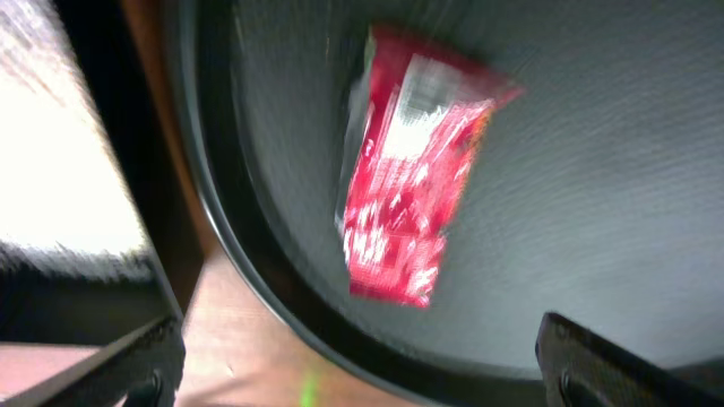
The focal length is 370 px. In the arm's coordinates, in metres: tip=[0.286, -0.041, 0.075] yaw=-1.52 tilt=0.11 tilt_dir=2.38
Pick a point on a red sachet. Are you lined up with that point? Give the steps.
Red sachet: at (413, 170)
Where the gripper would land: (374, 201)
Offset right in the image ≈ 0.015 m
Offset up in the image ≈ 0.015 m
Image right, in the arm's axes = (cos(yaw), sin(yaw)) = (cos(-1.52), sin(-1.52)) = (0.051, -0.999)
Image up, in the arm's axes = (-sin(yaw), cos(yaw)) = (0.999, 0.051)
Move = offset right · image right + offset up · image up = 0.015 · (0.051, -0.999) + 0.015 · (0.999, 0.051) = (0.016, -0.014) m
Target = tip + move = (0.286, -0.041) + (0.016, -0.014) = (0.302, -0.055) m
Distance to move = √(0.016² + (-0.014)²) = 0.021 m
Lined up (within 0.02 m)? 0.021 ≥ 0.02, so no
